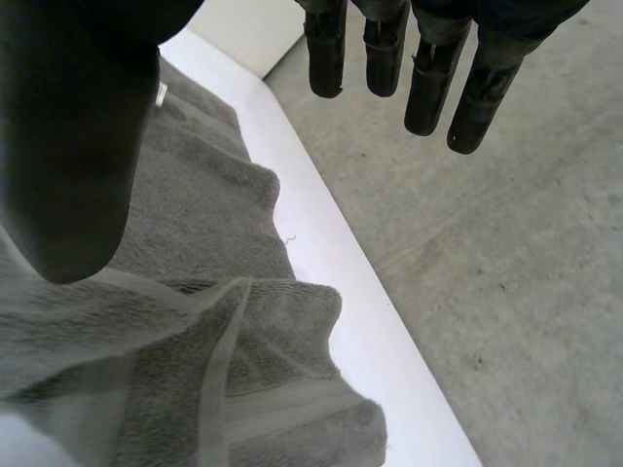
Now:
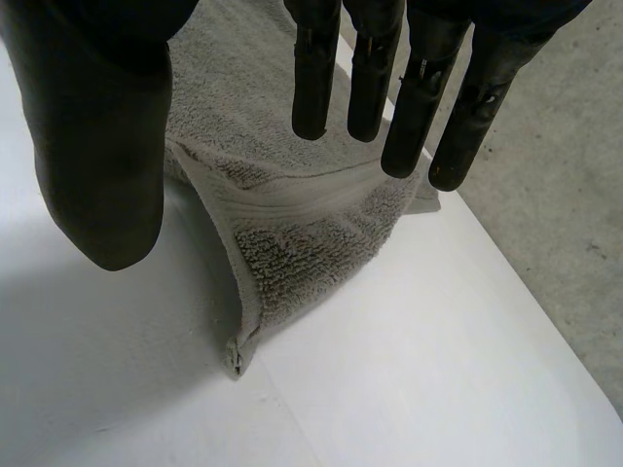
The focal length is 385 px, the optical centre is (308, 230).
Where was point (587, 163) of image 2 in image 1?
[581, 399]
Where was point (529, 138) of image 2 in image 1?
[519, 357]
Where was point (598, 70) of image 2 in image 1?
[584, 305]
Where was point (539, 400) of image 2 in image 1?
out of view
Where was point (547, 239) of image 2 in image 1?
out of view
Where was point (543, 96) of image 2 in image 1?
[532, 318]
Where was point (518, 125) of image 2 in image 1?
[508, 341]
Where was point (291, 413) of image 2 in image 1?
out of view
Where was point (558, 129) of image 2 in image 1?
[548, 355]
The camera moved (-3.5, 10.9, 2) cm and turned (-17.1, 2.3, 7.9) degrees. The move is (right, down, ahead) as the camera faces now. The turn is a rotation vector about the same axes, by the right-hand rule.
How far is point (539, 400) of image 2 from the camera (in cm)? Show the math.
Same point in image 1: out of view, so can't triangulate
Estimated depth: about 37.2 cm
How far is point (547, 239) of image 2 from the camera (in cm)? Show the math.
Same point in image 1: out of view, so can't triangulate
Estimated depth: about 57.9 cm
